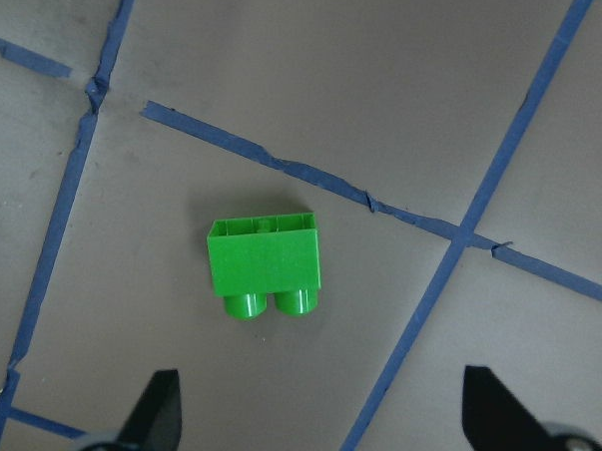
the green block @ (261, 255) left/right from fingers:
2.6 centimeters to the left
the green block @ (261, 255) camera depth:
26.3 centimeters
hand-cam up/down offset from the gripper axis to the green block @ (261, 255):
2.1 centimeters up
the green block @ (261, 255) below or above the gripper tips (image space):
above
